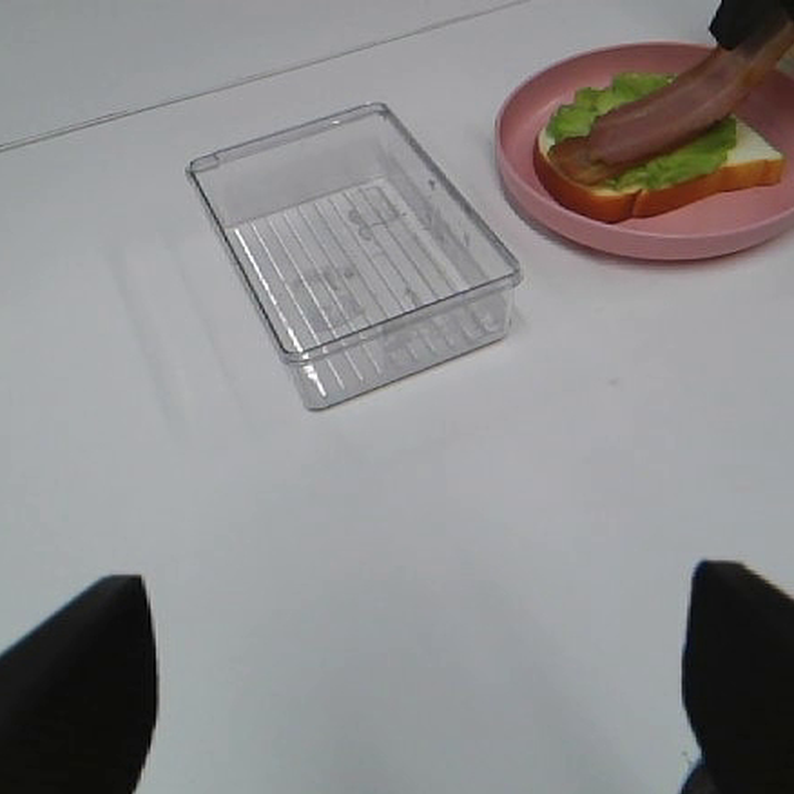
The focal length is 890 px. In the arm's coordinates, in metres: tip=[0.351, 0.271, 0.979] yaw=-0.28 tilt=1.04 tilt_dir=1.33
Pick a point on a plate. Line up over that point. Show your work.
Plate: pixel (671, 238)
Spot straight below the gripper: below the picture
Gap right in the picture ≈ 0.136 m
Gap up in the picture ≈ 0.336 m
Picture right, in the arm's axes = (cos(yaw), sin(yaw)) = (cos(-0.28), sin(-0.28)) = (0.961, -0.276)
Picture up, in the arm's axes = (-sin(yaw), cos(yaw)) = (0.276, 0.961)
Move = gap right · picture right + gap up · picture up = 0.136 · (0.961, -0.276) + 0.336 · (0.276, 0.961) = (0.223, 0.285) m
Target = tip + move = (0.351, 0.271) + (0.223, 0.285) = (0.574, 0.556) m
Distance to move = √(0.223² + 0.285²) = 0.362 m
Lined up to begin with (within 0.02 m)? 0.362 ≥ 0.02, so no
